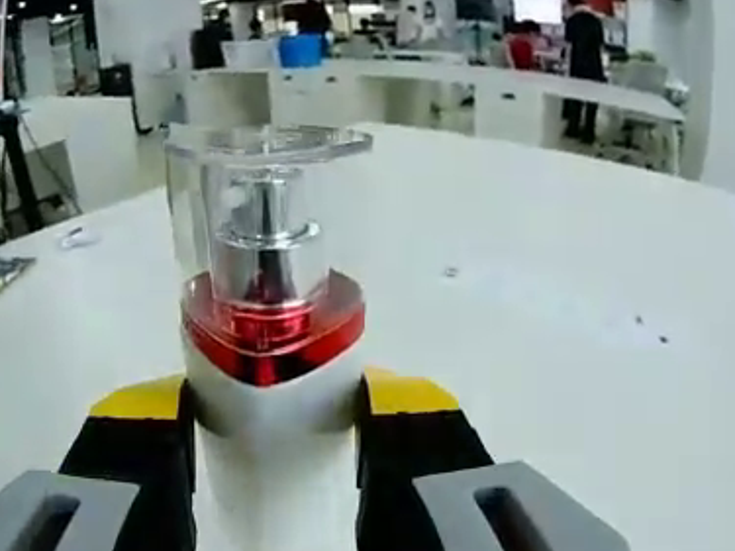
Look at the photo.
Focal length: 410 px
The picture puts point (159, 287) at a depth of 36.1 centimetres.
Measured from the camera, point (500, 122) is 200.4 centimetres away.
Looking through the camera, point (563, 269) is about 40.7 centimetres away.
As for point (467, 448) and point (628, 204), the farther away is point (628, 204).
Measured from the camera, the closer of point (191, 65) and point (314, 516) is point (314, 516).
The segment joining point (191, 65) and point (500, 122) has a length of 287.5 centimetres.
